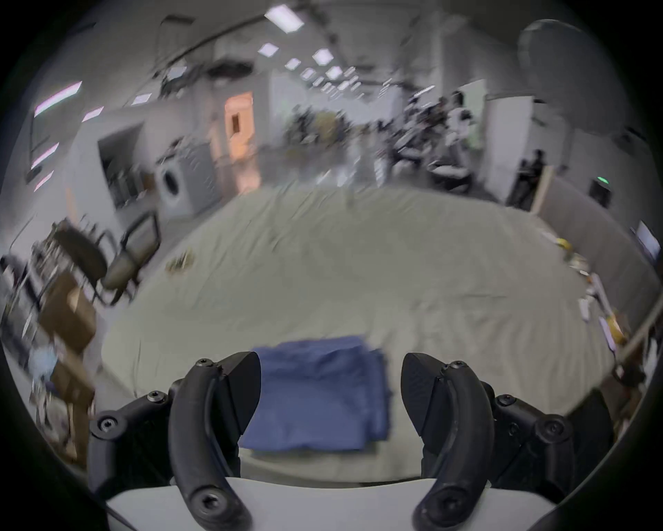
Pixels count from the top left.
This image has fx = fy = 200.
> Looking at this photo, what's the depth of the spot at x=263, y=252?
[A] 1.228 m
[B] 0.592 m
B
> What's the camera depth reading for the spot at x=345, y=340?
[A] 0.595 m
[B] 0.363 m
B
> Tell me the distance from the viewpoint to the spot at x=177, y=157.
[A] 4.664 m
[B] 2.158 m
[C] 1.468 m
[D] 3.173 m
C
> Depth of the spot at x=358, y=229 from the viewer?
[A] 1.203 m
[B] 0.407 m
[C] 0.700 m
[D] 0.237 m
C
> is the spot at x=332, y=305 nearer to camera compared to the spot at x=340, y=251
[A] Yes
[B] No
A
